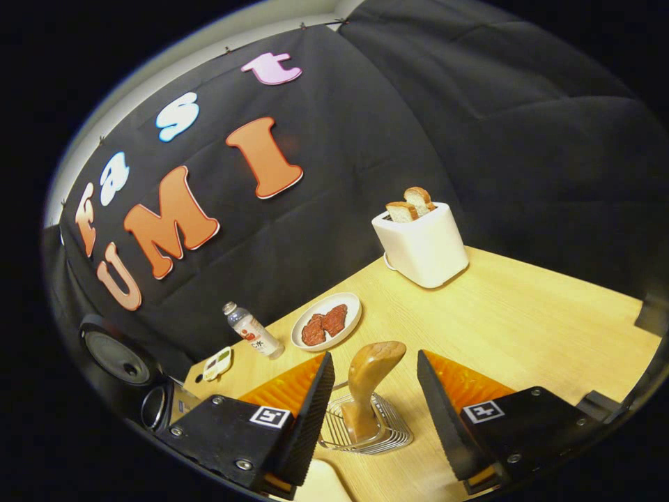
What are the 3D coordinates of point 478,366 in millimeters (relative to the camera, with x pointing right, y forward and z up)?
(171, 199, -165)

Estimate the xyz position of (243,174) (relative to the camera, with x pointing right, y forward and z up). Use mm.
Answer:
(-299, 637, 272)

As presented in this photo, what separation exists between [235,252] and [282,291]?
0.219 m

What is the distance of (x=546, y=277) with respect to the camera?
0.231 metres

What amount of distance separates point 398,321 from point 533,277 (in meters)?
0.261

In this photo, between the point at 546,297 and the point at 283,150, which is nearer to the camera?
the point at 546,297

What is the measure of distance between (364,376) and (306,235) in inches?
24.97

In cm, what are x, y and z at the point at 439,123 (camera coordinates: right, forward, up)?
(32.2, 56.3, 48.7)

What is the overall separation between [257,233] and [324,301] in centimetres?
32.6

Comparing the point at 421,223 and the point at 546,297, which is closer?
the point at 546,297

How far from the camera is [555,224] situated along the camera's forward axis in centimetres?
39.4

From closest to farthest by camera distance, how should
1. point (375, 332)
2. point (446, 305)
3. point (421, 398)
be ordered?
point (421, 398) < point (446, 305) < point (375, 332)

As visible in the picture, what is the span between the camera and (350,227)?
0.730 metres

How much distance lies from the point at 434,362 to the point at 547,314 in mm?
233

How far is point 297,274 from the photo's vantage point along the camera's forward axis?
74.4cm

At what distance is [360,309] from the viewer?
1.536ft

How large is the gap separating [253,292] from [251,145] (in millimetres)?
554

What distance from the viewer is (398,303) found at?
439 millimetres

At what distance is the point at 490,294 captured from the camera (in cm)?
29.5

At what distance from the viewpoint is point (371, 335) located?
394mm

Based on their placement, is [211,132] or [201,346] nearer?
[211,132]

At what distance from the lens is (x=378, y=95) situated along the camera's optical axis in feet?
2.001

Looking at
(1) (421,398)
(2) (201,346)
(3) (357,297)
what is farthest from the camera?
(2) (201,346)
